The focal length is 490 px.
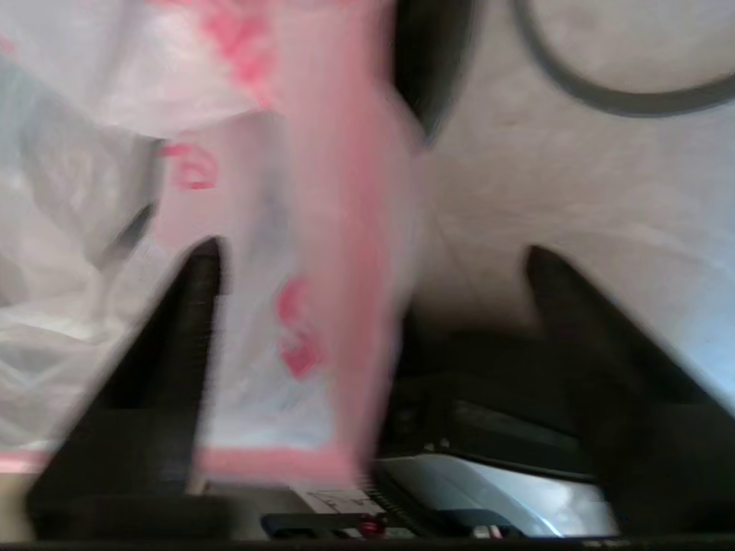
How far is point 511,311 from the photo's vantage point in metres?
0.62

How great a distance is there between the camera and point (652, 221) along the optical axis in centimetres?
50.5

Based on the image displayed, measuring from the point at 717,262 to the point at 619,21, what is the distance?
10.71 inches

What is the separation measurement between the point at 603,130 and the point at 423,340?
32.8 centimetres

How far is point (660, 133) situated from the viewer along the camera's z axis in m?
0.45

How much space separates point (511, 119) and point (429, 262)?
0.19 meters

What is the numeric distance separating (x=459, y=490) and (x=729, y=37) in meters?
0.42

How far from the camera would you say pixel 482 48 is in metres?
0.42

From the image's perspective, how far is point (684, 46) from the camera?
0.40m

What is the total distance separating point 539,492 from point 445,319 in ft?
0.85

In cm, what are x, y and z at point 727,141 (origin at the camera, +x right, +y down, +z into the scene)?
(31.2, -11.7, 44.2)

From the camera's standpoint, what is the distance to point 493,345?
2.008 feet

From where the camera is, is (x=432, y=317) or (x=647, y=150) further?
(x=432, y=317)

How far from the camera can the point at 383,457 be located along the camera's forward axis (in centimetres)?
41.2

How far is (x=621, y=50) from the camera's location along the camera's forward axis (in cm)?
41.1

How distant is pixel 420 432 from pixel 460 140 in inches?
10.82

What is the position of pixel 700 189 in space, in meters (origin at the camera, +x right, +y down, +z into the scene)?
(0.310, -0.080, 0.474)

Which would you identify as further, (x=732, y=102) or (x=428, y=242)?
(x=428, y=242)

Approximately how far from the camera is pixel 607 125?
452 mm

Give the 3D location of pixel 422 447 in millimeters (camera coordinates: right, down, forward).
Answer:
(44, 140, 404)

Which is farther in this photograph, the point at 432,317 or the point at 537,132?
the point at 432,317
